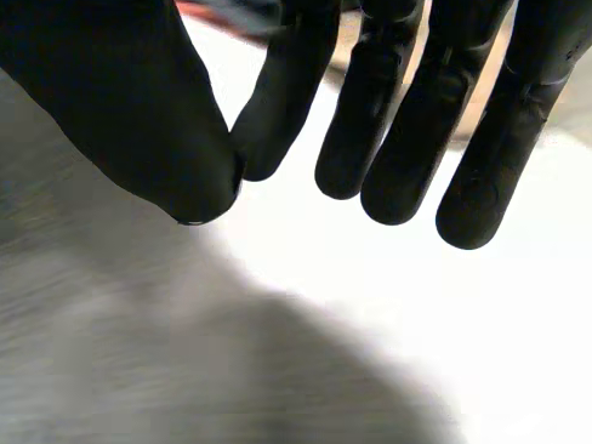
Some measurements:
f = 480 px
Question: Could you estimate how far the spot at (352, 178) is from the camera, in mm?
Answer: 137 mm

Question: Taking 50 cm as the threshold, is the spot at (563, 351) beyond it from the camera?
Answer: No

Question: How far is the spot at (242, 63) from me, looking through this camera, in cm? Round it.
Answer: 46 cm

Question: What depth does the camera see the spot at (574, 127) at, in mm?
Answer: 597 mm

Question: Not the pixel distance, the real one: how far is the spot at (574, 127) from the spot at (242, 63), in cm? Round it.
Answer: 43 cm

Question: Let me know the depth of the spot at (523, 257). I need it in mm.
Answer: 271 mm

